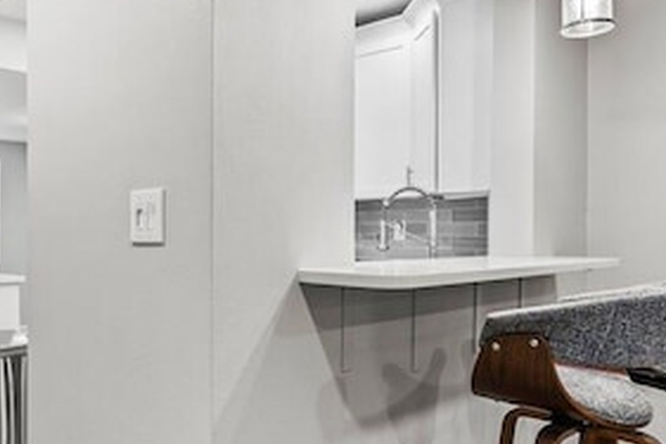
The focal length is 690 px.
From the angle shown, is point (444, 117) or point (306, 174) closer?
point (306, 174)

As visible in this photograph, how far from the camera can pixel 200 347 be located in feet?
4.90

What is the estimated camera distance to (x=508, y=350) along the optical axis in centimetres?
166

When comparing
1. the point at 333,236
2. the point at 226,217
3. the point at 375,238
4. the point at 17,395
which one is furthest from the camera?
the point at 375,238

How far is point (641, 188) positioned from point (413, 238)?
1006 millimetres

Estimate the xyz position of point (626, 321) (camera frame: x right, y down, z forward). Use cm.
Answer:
(63, 22, 166)

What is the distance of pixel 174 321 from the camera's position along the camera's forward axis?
1.56m

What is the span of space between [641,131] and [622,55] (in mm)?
358

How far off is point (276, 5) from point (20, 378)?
91.7 inches

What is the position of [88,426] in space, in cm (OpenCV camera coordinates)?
(-68, 57, 179)

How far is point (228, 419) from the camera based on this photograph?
1.49 metres

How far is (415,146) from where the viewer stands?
3.27 m

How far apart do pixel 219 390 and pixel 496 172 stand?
1907mm

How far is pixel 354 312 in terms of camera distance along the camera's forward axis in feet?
6.06

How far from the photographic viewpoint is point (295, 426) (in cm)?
165

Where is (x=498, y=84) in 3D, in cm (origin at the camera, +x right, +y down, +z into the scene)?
(66, -57, 306)

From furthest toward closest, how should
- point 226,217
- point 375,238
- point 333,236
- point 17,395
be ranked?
point 375,238 → point 17,395 → point 333,236 → point 226,217

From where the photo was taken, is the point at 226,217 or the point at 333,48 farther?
the point at 333,48

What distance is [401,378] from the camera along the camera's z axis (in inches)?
80.1

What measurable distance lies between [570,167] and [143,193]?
2.28m

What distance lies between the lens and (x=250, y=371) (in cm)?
154

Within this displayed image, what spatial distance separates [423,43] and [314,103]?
171 cm

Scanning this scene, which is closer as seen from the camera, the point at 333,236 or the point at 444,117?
the point at 333,236
